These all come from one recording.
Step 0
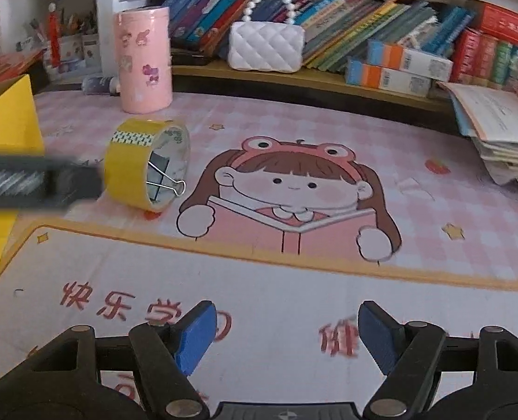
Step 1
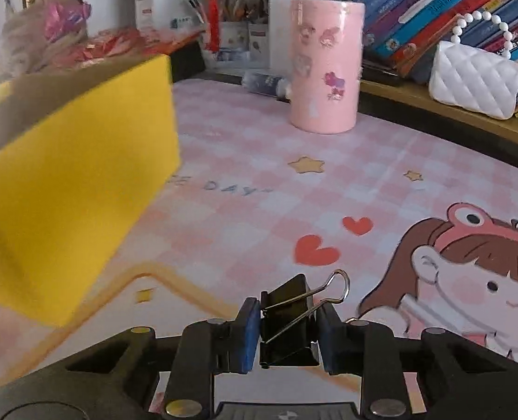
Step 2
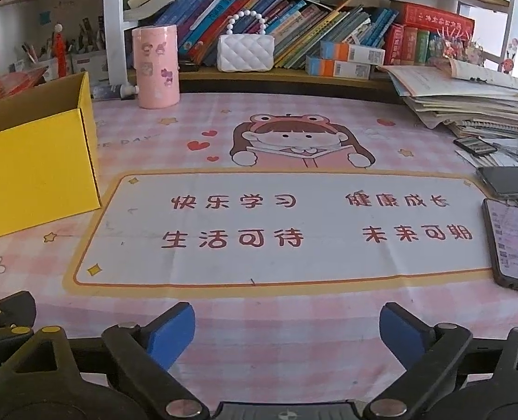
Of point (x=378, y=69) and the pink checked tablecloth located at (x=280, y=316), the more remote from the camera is point (x=378, y=69).
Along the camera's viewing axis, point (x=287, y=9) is 709 mm out.
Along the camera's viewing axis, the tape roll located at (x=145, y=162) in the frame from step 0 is 267 mm out.
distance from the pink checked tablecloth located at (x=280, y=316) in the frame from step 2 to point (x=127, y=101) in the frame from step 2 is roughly 617 mm
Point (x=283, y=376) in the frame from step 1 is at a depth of 171 mm.
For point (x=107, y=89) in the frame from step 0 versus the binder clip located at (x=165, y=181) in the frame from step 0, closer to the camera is the binder clip located at (x=165, y=181) in the frame from step 0.
